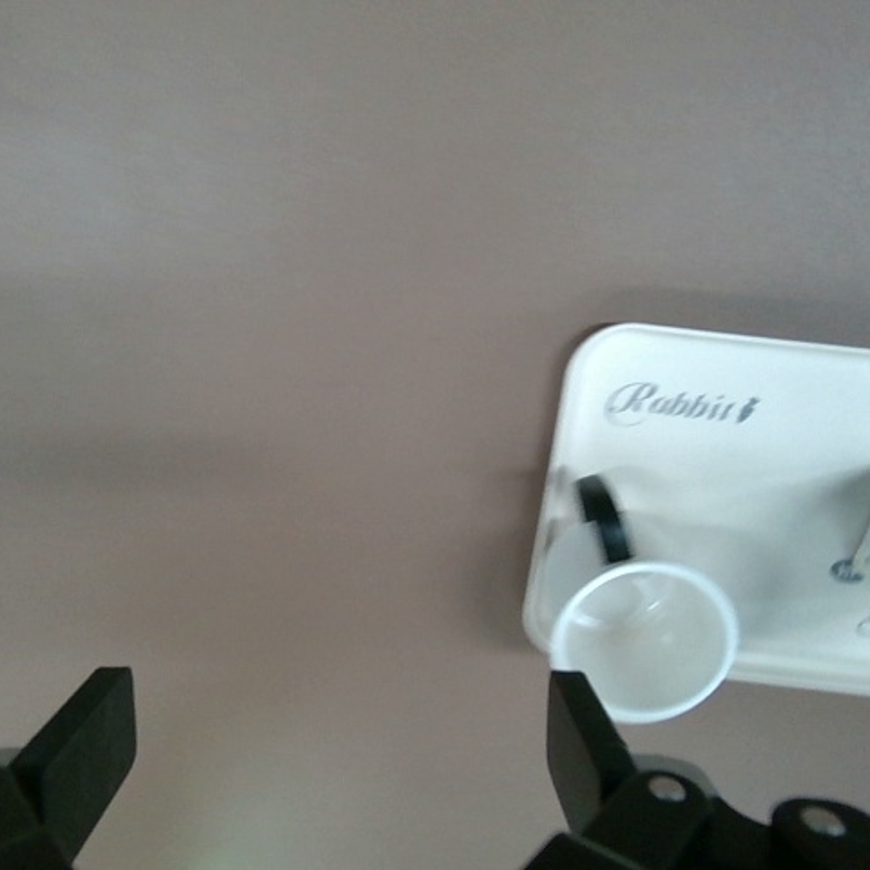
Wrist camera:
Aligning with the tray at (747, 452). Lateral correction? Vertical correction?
The offset is 0.230 m right and 0.033 m up.
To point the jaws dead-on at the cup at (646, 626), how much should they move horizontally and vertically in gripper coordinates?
The alignment correction needed for the cup at (646, 626) in gripper coordinates is 0.181 m right and 0.083 m down.
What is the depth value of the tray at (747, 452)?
0.424 m.
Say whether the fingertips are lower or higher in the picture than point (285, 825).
In the picture, the fingertips appear higher than point (285, 825).
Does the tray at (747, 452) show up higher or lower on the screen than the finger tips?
In the photo, the tray at (747, 452) appears higher than the finger tips.
